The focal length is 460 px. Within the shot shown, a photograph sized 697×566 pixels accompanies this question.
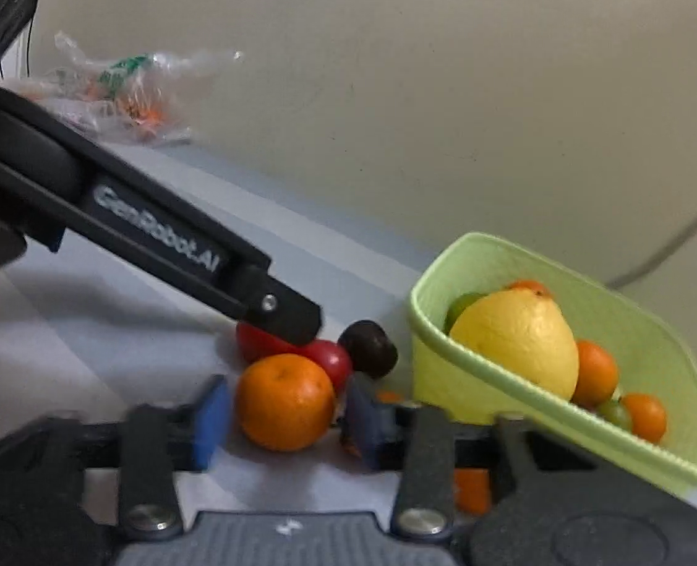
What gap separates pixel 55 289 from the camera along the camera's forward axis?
8.45 inches

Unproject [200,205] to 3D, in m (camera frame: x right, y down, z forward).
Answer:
(-0.120, -0.064, 0.358)

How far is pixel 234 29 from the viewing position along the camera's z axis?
0.430 metres

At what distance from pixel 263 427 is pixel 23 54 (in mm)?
825

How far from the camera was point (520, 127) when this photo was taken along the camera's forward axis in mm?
357

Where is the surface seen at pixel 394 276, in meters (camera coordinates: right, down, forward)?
(0.034, -0.005, 0.340)

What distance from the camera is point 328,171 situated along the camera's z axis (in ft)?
1.472

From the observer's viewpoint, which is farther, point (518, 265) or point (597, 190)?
point (597, 190)

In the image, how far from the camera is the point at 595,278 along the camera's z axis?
14.59 inches

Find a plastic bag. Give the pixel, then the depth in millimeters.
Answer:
(123,90), 445 millimeters

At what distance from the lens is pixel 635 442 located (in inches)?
5.49

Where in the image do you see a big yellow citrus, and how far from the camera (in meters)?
[519,350], 0.184 meters

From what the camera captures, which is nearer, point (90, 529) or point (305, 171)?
point (90, 529)

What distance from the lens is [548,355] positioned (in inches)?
7.23

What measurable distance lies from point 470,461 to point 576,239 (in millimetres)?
333

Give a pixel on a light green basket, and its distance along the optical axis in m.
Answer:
[482, 368], 0.161 m

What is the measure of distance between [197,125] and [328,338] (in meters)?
0.362

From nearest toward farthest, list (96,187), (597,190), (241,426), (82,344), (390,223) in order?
(96,187), (241,426), (82,344), (597,190), (390,223)

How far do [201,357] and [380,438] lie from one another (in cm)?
13.0

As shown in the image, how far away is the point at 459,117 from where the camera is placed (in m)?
0.376

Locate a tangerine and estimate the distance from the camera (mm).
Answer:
(287, 403), 159 mm

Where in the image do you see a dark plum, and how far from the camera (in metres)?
(370, 347), 0.213 metres
